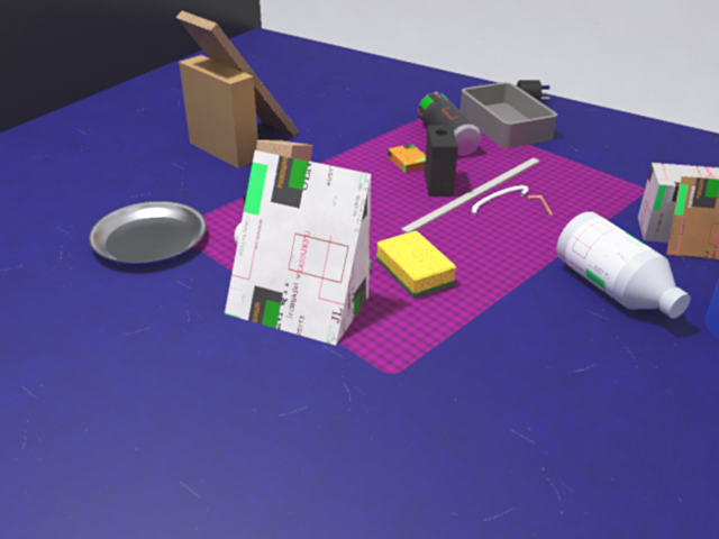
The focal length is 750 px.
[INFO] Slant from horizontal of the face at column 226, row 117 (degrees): 90
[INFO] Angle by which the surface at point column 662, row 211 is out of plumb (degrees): 0
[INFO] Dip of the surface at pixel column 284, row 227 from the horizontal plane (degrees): 60
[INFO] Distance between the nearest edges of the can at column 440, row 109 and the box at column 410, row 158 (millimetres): 39
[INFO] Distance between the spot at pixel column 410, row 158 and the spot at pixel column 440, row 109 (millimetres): 114
